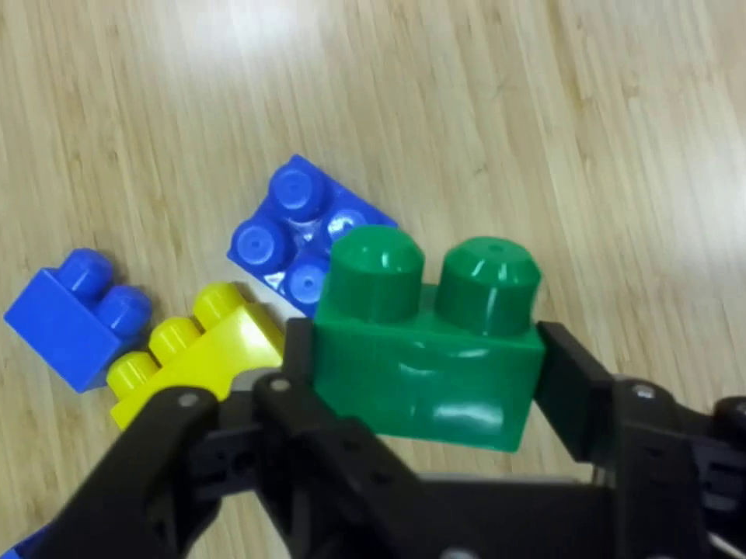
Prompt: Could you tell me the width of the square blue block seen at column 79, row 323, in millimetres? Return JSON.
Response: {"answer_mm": 64}

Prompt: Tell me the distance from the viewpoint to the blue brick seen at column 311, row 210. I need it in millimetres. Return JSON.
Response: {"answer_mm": 264}

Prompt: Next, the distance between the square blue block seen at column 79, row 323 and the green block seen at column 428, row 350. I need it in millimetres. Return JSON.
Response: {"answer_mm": 224}

